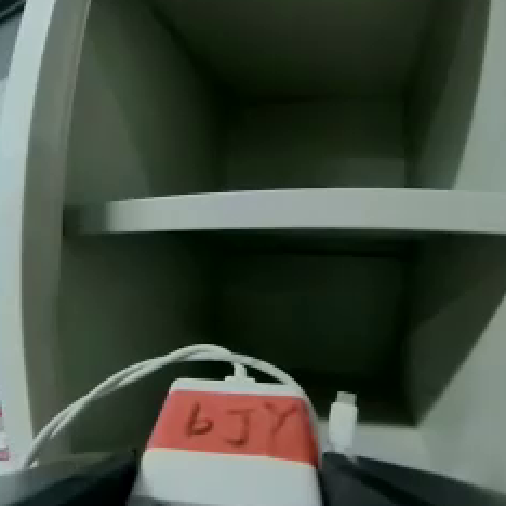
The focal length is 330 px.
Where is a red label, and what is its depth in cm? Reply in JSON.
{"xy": [195, 420], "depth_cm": 10.2}
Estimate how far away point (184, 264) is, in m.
0.415
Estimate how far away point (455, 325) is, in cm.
24.8
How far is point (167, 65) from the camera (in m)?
0.303
